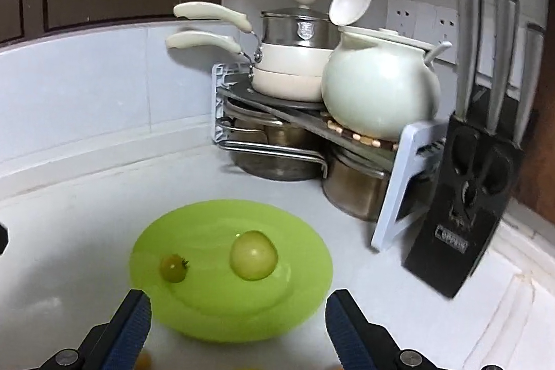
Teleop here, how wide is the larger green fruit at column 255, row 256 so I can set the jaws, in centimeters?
5.0
